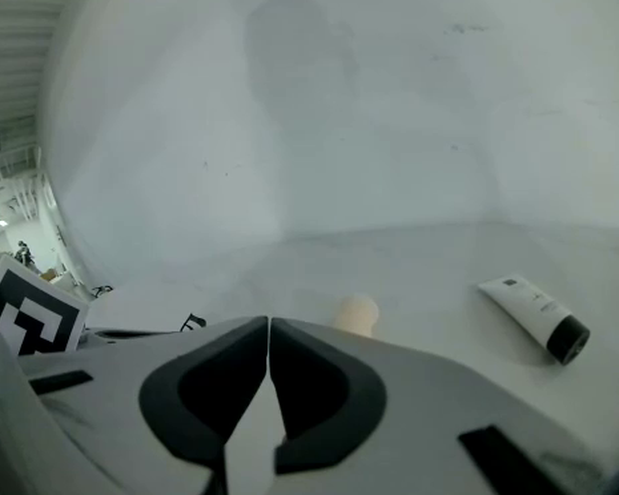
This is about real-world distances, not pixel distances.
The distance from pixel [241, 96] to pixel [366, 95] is 9.3 inches.
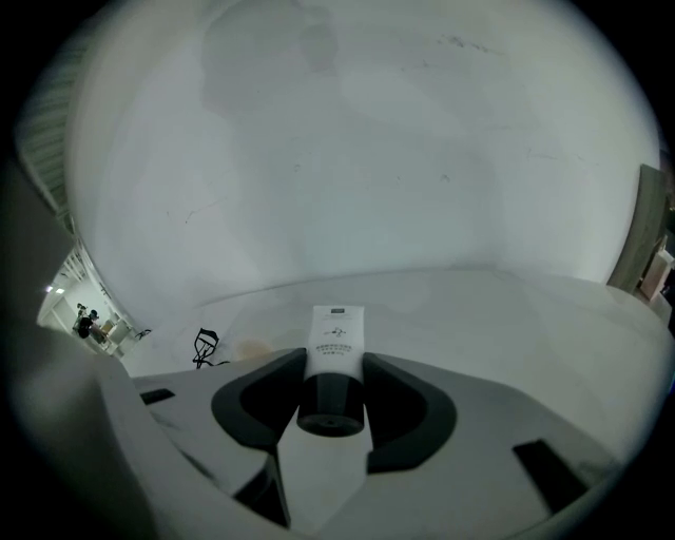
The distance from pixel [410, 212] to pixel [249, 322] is 10.7 inches.
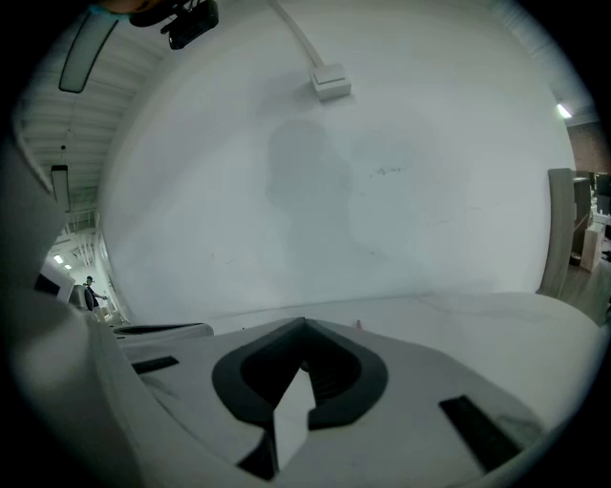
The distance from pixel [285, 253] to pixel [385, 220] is 10.6 inches.
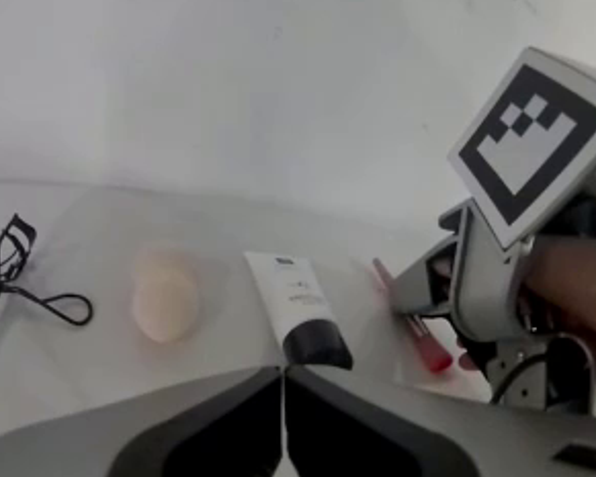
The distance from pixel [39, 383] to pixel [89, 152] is 8.4 inches.
